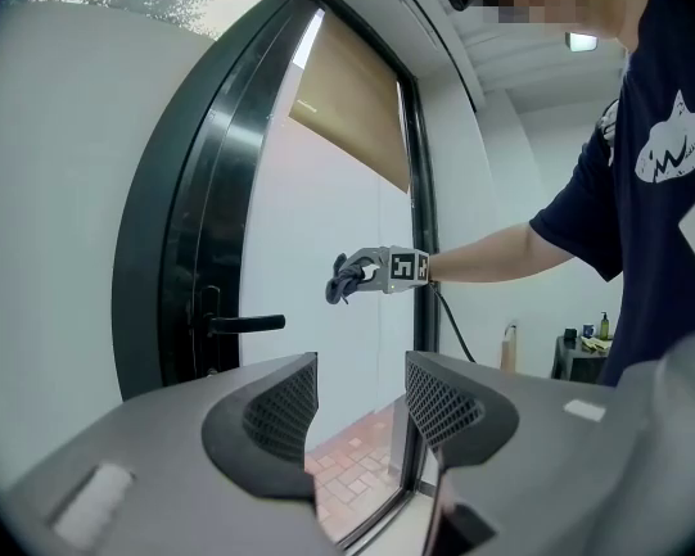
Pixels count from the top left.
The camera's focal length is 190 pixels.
**Question:** Estimate the camera's range to the surface at (270, 266). A rough figure will do.
**Answer:** 370 mm.

**Question:** Estimate the camera's range to the surface at (520, 229). A rough figure will do.
**Answer:** 292 mm.

**Question:** Estimate the camera's range to the surface at (280, 281). A rough figure will do.
**Answer:** 385 mm.

**Question:** Estimate the camera's range to the surface at (224, 108). A rough figure will do.
**Answer:** 237 mm.

**Question:** Estimate the camera's range to the surface at (351, 212). A rough figure will do.
**Answer:** 537 mm.

**Question:** Estimate the camera's range to the surface at (371, 281). A rough figure will do.
**Answer:** 428 mm.

**Question:** Give the depth of the surface at (448, 103) relative to the camera. A rough figure will do.
**Answer:** 792 mm.

